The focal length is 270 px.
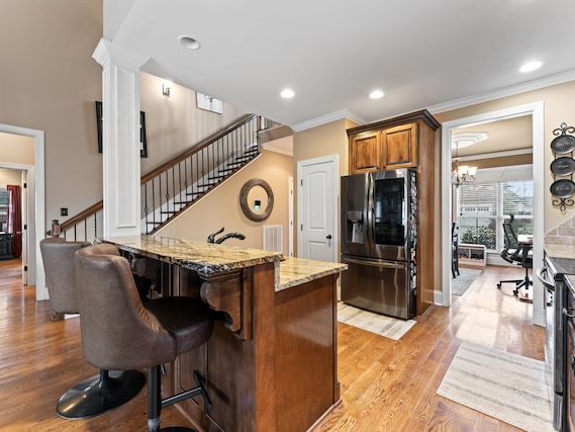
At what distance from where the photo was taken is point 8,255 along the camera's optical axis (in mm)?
7633

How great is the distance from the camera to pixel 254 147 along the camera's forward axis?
6.11 metres

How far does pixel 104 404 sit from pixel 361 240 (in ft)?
9.24

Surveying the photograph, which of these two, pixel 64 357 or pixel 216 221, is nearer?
pixel 64 357

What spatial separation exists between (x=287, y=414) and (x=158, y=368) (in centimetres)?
70

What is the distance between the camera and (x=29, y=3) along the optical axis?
3925mm

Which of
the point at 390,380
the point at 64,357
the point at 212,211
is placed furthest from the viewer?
the point at 212,211

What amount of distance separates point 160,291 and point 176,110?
15.1 feet

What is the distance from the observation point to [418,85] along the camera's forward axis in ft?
9.94

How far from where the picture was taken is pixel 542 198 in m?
2.83

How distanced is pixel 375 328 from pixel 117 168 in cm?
302

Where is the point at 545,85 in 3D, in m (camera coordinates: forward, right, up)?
(2.82, 2.79, 1.41)

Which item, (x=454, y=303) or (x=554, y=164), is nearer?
(x=554, y=164)

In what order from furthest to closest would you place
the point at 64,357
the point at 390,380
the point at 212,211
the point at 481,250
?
1. the point at 481,250
2. the point at 212,211
3. the point at 64,357
4. the point at 390,380

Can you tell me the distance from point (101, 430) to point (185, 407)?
46cm

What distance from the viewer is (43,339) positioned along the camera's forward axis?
2813 mm

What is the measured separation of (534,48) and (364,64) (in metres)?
1.45

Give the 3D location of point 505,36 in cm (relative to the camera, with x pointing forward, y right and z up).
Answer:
(216, 180, 147)

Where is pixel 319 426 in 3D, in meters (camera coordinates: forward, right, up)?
(1.58, 0.19, -1.23)

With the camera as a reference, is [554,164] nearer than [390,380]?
No

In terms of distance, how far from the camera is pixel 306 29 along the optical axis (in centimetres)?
216

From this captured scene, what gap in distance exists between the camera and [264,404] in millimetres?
1253

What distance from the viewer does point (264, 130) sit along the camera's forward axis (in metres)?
5.76
